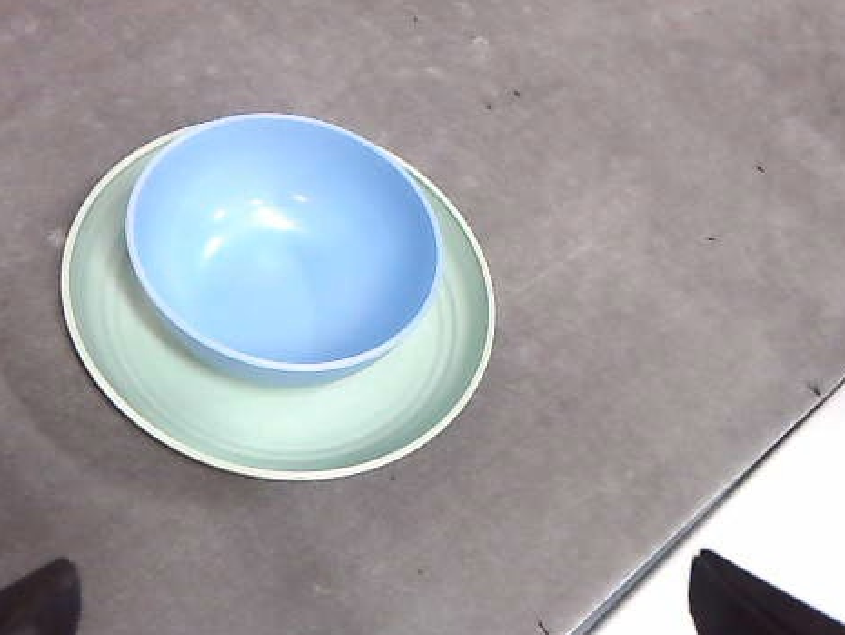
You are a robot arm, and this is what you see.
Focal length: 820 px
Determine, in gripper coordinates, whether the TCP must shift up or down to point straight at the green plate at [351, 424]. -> In the tool frame, pointing straight at the green plate at [351, 424] requires the gripper to move down.
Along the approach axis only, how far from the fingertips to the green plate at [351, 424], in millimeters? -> Moving straight along its axis, the tool tip reaches the level of the green plate at [351, 424] after 246 mm.
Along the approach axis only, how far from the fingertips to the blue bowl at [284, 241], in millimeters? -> Moving straight along its axis, the tool tip reaches the level of the blue bowl at [284, 241] after 312 mm.
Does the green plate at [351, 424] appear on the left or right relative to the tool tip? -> For alignment with the green plate at [351, 424], the direction of travel is left.
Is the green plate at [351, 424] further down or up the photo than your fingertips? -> The green plate at [351, 424] is further up in the photo.
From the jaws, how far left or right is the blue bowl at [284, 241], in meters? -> Seen from the wrist camera, the blue bowl at [284, 241] is offset from the fingertips by 0.054 m to the left.
